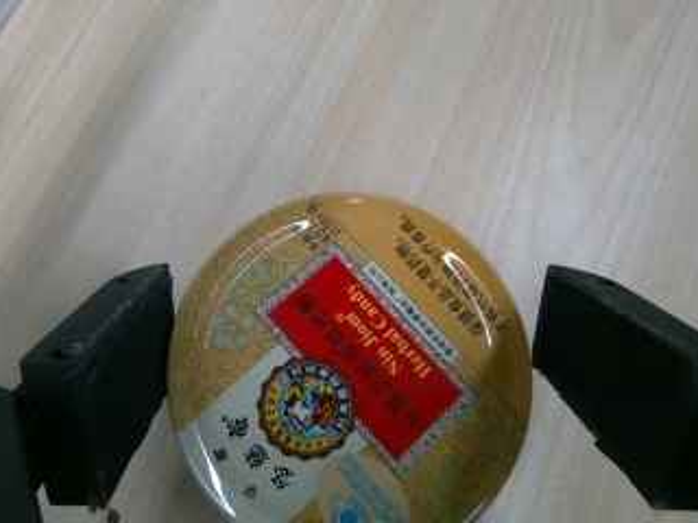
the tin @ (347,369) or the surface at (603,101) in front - The tin @ (347,369).
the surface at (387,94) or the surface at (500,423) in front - The surface at (500,423).
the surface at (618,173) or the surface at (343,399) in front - The surface at (343,399).
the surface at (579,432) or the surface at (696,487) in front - The surface at (696,487).
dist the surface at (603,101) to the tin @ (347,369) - 0.111 m.
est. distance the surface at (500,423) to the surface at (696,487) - 0.030 m.
